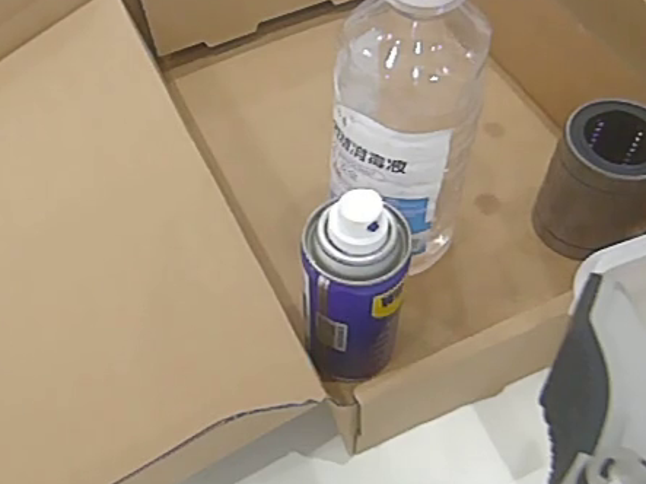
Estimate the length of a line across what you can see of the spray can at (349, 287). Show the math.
Actual size ≈ 3.9 cm
Opposite edges: (304, 287), (403, 287)
Apparent size = 403 − 304 = 99 px
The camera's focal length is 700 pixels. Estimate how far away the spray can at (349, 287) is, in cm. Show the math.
Distance from the camera = focal length × actual size / apparent size = 700 × 3.9 / 99 = 27.6 cm
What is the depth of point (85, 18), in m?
0.43
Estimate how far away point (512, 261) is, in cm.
37.1
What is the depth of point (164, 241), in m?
0.33
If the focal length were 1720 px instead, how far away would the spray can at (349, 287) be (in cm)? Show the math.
Distance from the camera = focal length × actual size / apparent size = 1720 × 3.9 / 99 = 67.8 cm
